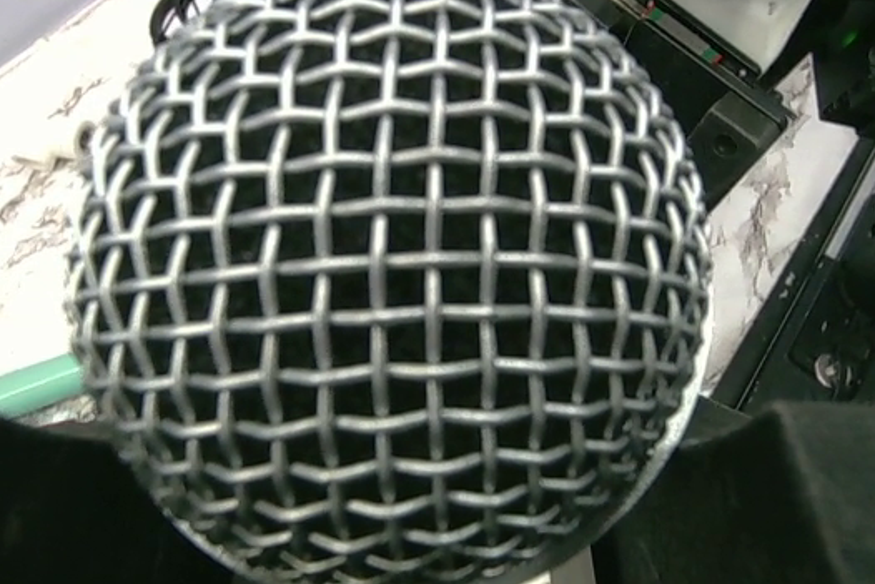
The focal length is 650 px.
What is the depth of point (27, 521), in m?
0.032
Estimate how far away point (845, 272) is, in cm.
56.9
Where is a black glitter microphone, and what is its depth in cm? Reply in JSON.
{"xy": [390, 263], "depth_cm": 5.7}
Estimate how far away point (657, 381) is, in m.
0.065
